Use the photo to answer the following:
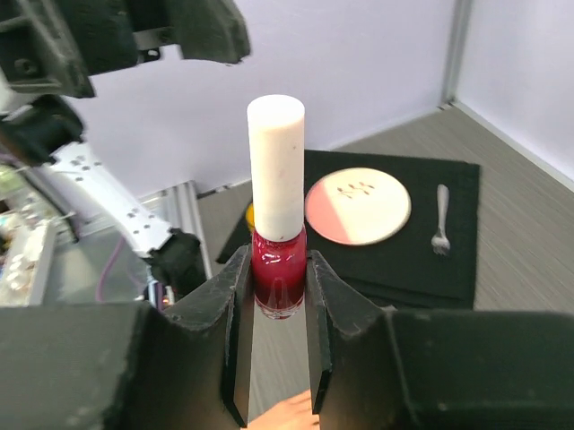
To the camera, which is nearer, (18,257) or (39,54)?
(39,54)

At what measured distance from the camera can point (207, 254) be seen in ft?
2.38

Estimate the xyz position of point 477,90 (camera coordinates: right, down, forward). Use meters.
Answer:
(0.467, -0.305, 0.858)

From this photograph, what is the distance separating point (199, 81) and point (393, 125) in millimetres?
503

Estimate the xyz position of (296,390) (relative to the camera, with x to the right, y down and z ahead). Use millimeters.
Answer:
(12, 263, 523)

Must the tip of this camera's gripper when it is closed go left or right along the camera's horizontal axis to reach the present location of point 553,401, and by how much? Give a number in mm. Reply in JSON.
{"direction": "right", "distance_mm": 25}

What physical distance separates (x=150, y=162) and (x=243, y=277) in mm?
796

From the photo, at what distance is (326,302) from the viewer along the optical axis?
0.09 metres

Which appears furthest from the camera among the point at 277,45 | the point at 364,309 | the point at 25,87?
the point at 277,45

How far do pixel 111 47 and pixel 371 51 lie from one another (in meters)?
0.75

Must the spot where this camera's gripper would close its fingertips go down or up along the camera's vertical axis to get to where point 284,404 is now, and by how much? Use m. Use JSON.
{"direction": "down", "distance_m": 0.248}

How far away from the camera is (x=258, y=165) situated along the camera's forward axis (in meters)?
0.10

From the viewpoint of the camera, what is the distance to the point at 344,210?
0.72 metres

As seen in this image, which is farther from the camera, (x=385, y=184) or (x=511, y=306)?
(x=385, y=184)

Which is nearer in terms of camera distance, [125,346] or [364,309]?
[125,346]

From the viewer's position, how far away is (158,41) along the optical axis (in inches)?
7.43

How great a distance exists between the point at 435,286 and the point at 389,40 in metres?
0.56

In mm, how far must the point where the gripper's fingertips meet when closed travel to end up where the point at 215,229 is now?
641

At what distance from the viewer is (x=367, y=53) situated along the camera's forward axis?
803 millimetres

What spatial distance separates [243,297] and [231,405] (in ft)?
0.09

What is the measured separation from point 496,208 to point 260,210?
2.270ft

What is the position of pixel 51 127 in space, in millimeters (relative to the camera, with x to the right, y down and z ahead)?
(-312, -115, 458)

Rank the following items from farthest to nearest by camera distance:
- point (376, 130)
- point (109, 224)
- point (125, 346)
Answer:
point (376, 130) → point (109, 224) → point (125, 346)

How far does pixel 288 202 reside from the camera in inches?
4.19

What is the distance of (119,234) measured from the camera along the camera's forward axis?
32.07 inches

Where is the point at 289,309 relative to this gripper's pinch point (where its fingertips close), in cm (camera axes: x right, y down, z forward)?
(0.3, 1.8, -1.7)

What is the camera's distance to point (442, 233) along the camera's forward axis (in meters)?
0.64
